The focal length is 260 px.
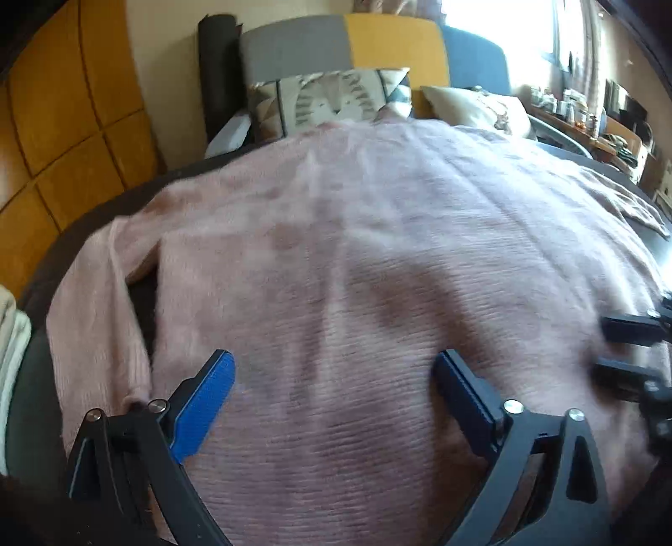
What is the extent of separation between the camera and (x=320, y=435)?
0.089 meters

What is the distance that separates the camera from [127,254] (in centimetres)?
18.8

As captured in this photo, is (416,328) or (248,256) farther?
(248,256)

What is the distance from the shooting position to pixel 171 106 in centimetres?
80.9

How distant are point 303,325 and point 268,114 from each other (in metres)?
0.752

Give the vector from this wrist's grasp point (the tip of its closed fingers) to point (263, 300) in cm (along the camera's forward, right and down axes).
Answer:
(0.9, -3.8, -2.5)

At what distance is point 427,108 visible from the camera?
73.5 cm

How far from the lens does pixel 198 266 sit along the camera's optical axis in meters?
0.152

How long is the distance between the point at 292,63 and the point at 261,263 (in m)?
0.865

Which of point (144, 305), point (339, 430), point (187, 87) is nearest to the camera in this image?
point (339, 430)

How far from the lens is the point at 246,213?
201mm

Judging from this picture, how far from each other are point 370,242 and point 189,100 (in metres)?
1.212

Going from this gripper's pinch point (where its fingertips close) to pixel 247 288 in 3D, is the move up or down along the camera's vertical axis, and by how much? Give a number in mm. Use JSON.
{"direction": "up", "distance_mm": 31}

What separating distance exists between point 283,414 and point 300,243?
0.107 metres

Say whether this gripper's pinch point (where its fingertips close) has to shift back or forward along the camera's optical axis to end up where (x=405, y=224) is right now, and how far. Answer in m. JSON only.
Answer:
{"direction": "forward", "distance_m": 0.042}

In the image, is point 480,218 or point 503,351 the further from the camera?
point 480,218

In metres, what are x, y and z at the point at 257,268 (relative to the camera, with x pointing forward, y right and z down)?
(0.156, -0.047, -0.008)

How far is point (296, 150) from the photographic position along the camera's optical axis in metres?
0.292

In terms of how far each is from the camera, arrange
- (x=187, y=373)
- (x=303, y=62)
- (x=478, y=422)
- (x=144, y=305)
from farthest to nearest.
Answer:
1. (x=303, y=62)
2. (x=144, y=305)
3. (x=187, y=373)
4. (x=478, y=422)

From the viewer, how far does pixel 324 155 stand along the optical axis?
10.76 inches

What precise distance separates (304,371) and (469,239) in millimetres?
132

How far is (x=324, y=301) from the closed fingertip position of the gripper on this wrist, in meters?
0.025

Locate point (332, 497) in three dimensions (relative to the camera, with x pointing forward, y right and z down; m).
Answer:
(0.072, 0.000, 0.080)

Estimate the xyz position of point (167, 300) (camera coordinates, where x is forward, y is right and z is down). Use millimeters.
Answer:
(133, -99, 11)

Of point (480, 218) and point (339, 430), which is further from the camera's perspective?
point (480, 218)

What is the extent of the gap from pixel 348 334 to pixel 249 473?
7.8cm

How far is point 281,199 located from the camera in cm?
21.2
